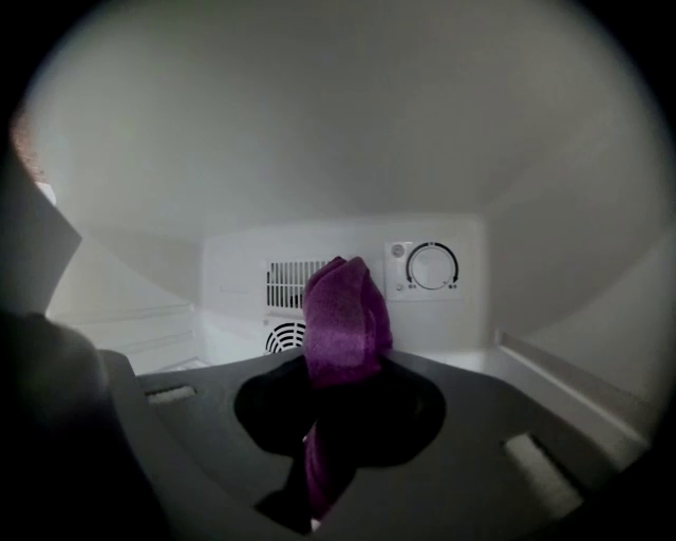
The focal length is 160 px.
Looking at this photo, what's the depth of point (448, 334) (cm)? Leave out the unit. 10.2
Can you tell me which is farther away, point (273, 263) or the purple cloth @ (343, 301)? point (273, 263)
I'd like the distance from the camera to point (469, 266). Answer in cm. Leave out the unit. 10.1
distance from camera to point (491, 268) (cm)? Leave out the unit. 9.4
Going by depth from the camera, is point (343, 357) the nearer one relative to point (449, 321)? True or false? true
